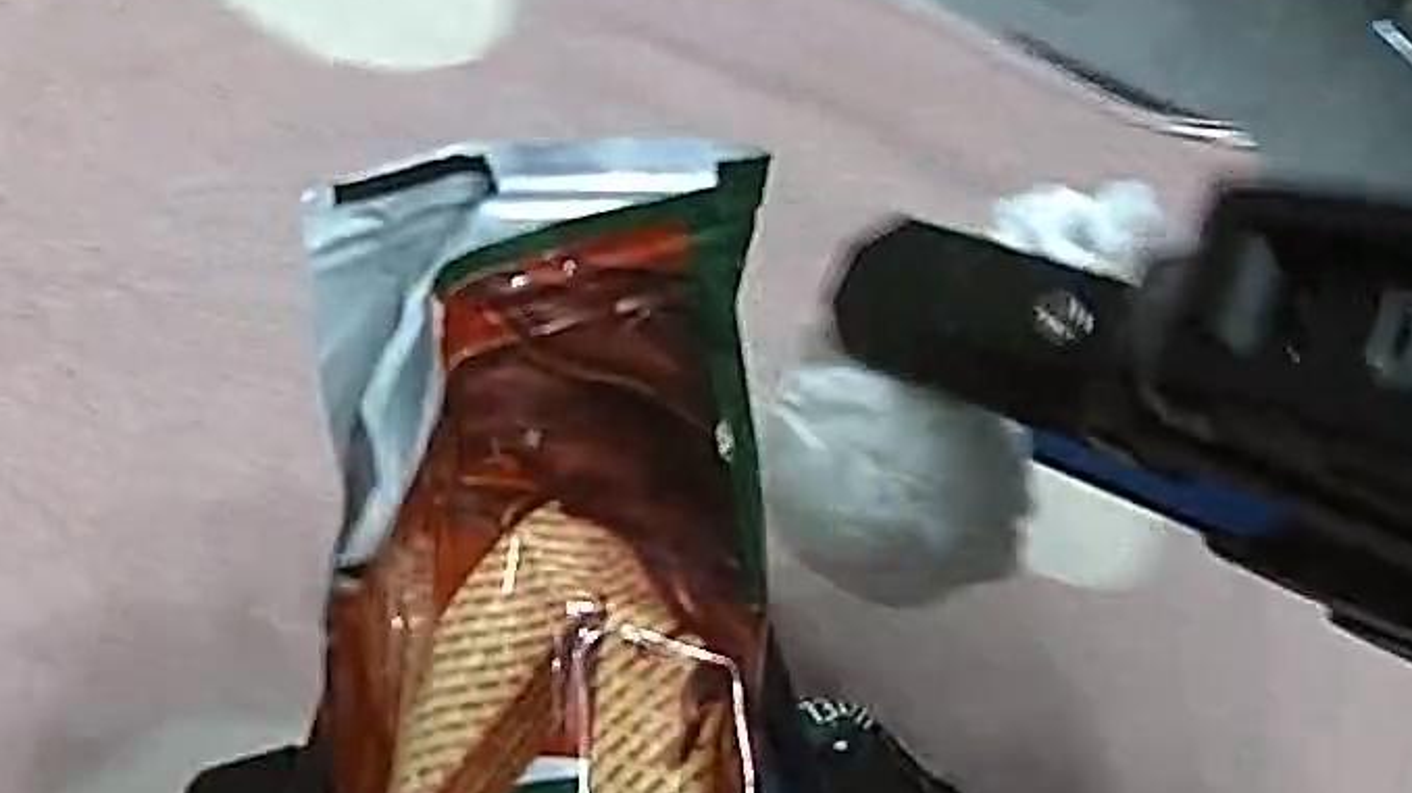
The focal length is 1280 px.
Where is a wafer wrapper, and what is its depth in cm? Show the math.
Position in the image: (548, 560)
Edges: (336, 576), (761, 567)
Apparent size = sqrt((761 - 336)^2 + (576 - 567)^2) = 425 px
Actual size: about 3.3 cm
Distance = focal length * actual size / apparent size = 1280 * 3.3 / 425 = 9.9 cm
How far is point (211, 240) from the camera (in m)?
0.22
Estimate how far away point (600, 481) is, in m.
0.10
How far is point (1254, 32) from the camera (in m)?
1.74
